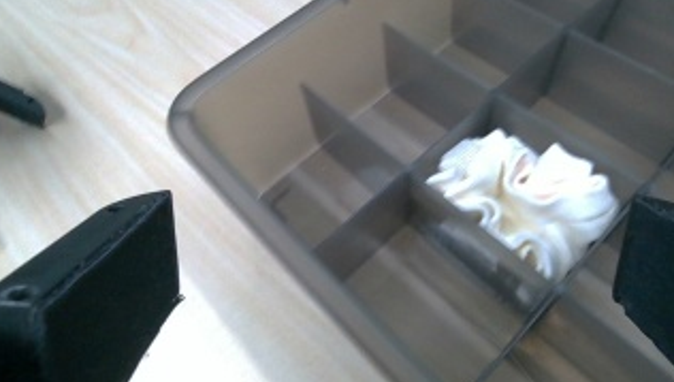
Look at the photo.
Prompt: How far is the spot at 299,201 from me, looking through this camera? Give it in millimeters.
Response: 254 millimeters

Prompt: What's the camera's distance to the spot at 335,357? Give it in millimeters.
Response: 210 millimeters

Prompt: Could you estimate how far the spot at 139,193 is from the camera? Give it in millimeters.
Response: 268 millimeters

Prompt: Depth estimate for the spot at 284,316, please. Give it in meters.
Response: 0.22 meters

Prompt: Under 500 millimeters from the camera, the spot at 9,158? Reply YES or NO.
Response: YES

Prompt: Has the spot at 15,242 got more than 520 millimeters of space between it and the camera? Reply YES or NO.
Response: NO

